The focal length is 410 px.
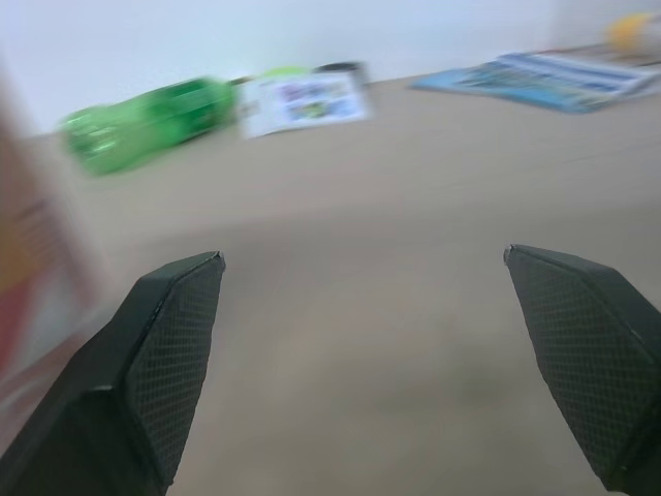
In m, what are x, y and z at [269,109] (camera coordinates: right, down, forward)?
(-0.072, -0.161, 0.468)

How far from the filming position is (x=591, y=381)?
2.77 inches

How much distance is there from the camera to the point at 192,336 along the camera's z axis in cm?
8.0

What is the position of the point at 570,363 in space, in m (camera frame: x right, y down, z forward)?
(0.046, 0.022, 0.077)

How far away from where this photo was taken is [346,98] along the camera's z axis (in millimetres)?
483

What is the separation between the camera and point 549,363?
84mm

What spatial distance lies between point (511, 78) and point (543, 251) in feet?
1.723

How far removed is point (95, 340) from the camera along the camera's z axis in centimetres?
6.2

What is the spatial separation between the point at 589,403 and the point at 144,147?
1.403 ft

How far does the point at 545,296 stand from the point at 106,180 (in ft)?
1.464

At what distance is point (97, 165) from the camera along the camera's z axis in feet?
1.214

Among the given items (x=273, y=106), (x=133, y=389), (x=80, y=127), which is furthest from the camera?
(x=273, y=106)

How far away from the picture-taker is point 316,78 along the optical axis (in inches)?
19.82

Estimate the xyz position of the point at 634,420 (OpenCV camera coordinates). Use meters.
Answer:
(0.046, 0.026, 0.061)

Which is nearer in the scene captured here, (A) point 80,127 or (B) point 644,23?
(A) point 80,127

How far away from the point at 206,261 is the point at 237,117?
42.4cm

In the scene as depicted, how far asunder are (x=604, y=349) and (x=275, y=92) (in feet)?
1.563

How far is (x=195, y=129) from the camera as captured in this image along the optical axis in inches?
17.22

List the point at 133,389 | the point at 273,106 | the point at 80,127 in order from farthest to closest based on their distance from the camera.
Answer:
1. the point at 273,106
2. the point at 80,127
3. the point at 133,389

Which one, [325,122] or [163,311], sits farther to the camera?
[325,122]

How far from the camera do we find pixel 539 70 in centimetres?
53.4

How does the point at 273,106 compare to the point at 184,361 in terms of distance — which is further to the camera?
the point at 273,106

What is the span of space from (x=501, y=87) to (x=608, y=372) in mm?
521
